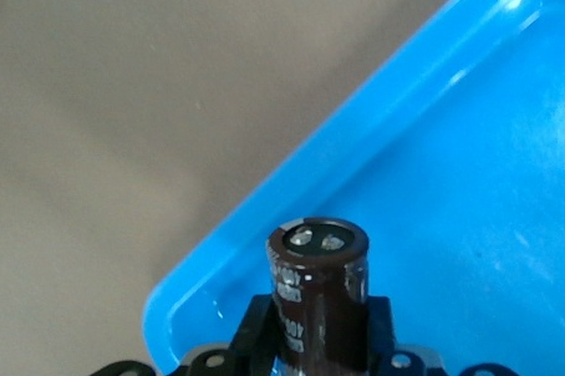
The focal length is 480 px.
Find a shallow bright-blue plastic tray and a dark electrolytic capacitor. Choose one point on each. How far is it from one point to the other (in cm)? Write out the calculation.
Shallow bright-blue plastic tray: at (538, 168), depth ≈ 19.3 cm
Dark electrolytic capacitor: at (316, 253), depth ≈ 13.8 cm
Gap across the image ≈ 8.8 cm
Depth gap = 19.3 - 13.8 = 5.5 cm
Distance = sqrt(gap across the image^2 + depth gap^2) = sqrt(8.8^2 + 5.5^2) = 10.4 cm
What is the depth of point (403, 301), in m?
0.220
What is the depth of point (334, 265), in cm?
13.2
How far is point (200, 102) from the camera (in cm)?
21.8
